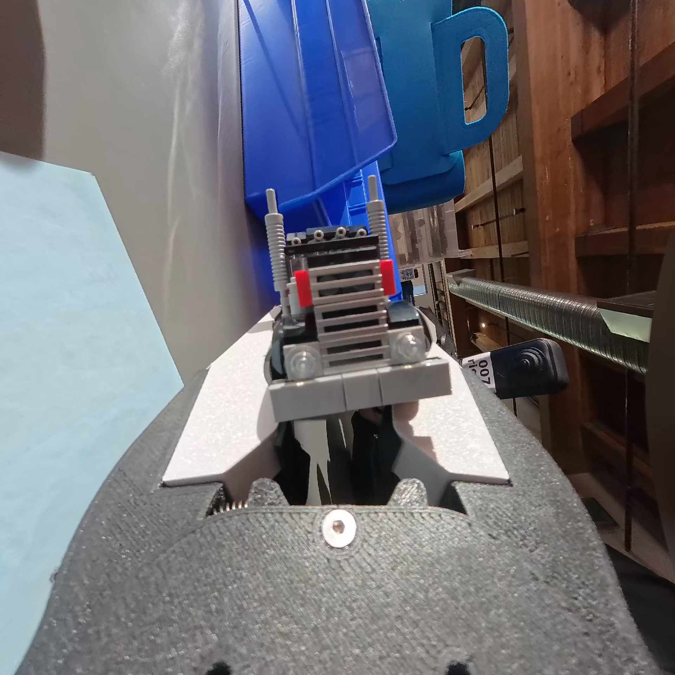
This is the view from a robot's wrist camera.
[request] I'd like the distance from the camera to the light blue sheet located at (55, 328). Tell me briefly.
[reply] Its depth is about 68mm.
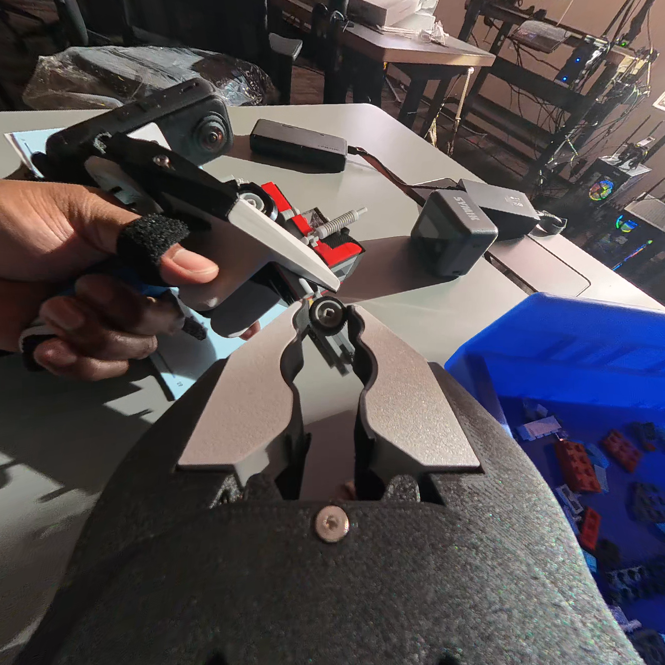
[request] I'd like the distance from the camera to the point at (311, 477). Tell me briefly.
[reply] Its depth is about 171mm.
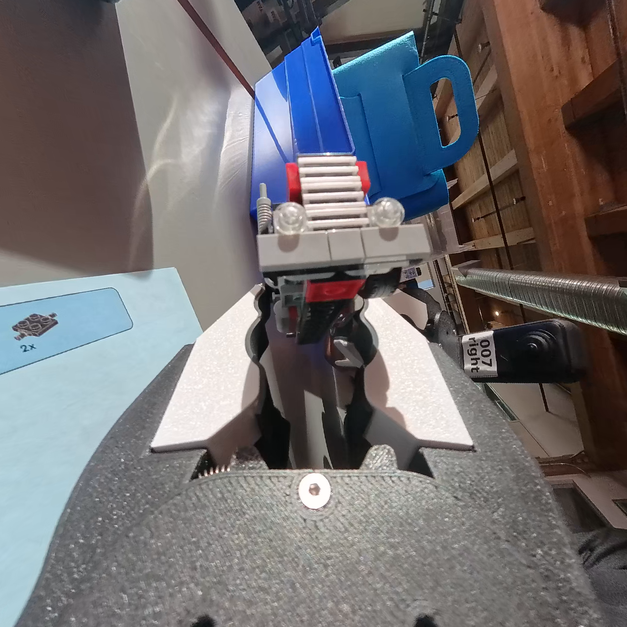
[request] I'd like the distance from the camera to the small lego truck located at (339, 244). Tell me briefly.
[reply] Its depth is about 63mm.
